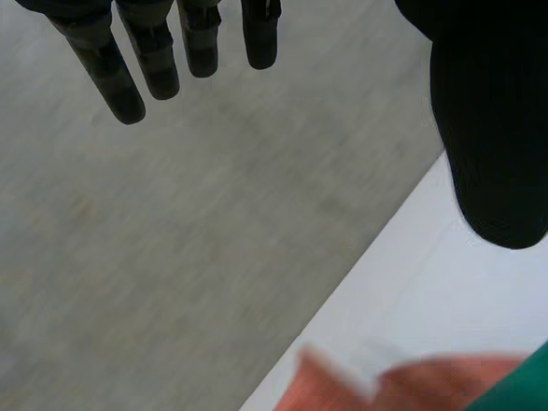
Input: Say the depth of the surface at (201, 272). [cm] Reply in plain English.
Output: The distance from the camera to the surface at (201, 272) comes out to 60.5 cm.
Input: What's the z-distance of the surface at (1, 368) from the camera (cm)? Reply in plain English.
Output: The photo places the surface at (1, 368) at a depth of 53.0 cm.
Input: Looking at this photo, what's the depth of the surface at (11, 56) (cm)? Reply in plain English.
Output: The camera depth at the surface at (11, 56) is 54.5 cm.
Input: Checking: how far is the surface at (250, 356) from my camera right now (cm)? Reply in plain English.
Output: In camera coordinates, the surface at (250, 356) has a depth of 62.1 cm.
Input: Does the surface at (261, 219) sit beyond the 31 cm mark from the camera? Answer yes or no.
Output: yes
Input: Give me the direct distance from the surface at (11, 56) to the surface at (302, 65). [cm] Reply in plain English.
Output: From the surface at (11, 56) to the surface at (302, 65) it is 46.1 cm.
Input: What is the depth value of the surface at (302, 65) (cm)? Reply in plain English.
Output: Judging by eye, the surface at (302, 65) is 66.1 cm from the camera.
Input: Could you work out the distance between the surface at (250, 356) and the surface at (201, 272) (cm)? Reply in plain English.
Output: distance from the surface at (250, 356) to the surface at (201, 272) is roughly 16.7 cm
